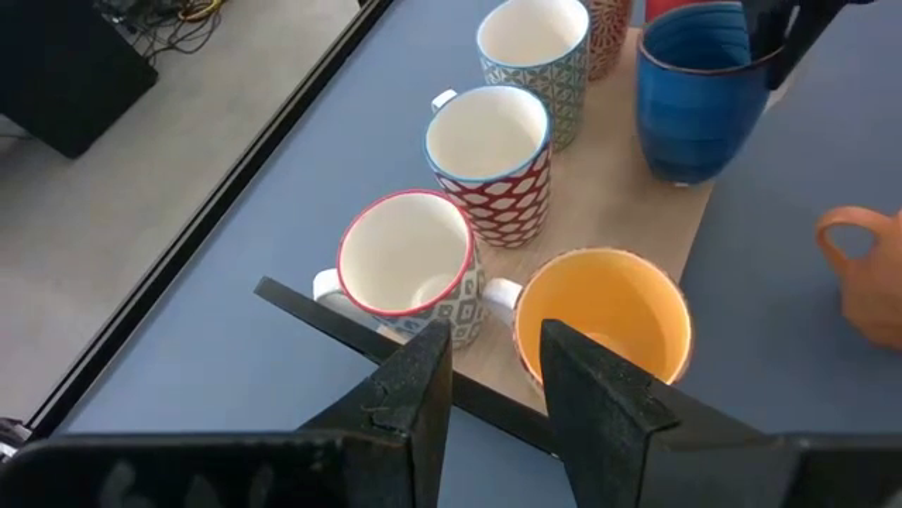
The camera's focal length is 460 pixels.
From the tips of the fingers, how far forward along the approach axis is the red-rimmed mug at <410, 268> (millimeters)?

Still 213 mm.

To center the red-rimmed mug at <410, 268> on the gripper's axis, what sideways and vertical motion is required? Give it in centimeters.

You'd move 4.3 cm left and 6.5 cm down.

